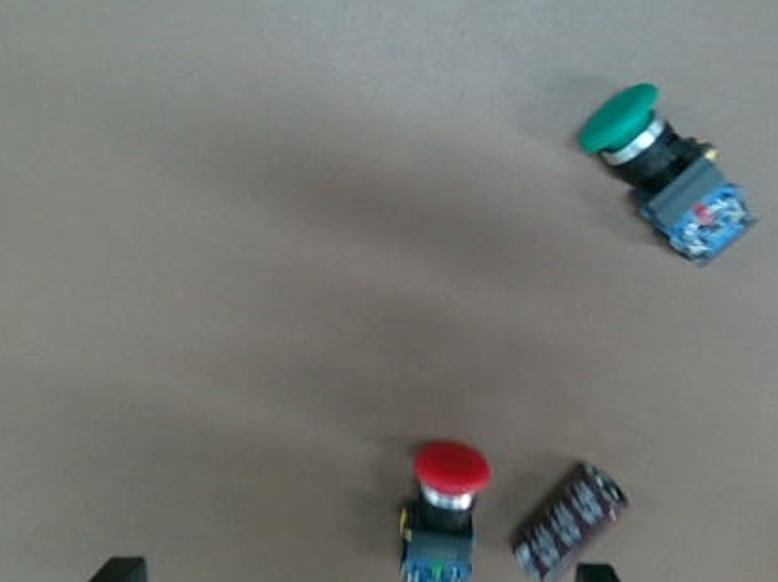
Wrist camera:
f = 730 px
To bring the red button at (451, 468) toward the green button at (626, 115), should the gripper drag it leftward in the image?
no

Which way, right or left in the camera's view, would the green button at (626, 115) move if kicked on the side turned toward the red button at (451, 468)?
right

